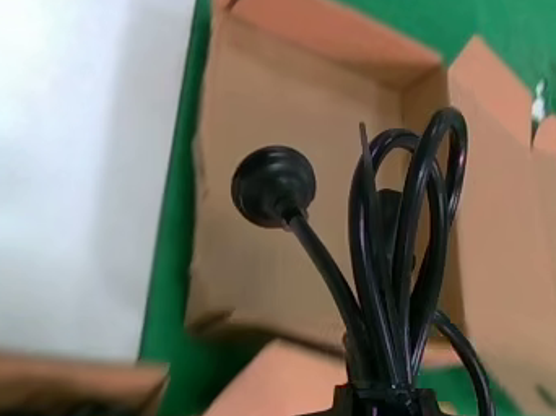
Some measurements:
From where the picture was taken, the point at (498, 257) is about 49.6 centimetres away.
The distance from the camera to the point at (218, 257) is 37.5 centimetres.
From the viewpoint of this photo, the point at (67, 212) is 37.0 centimetres away.
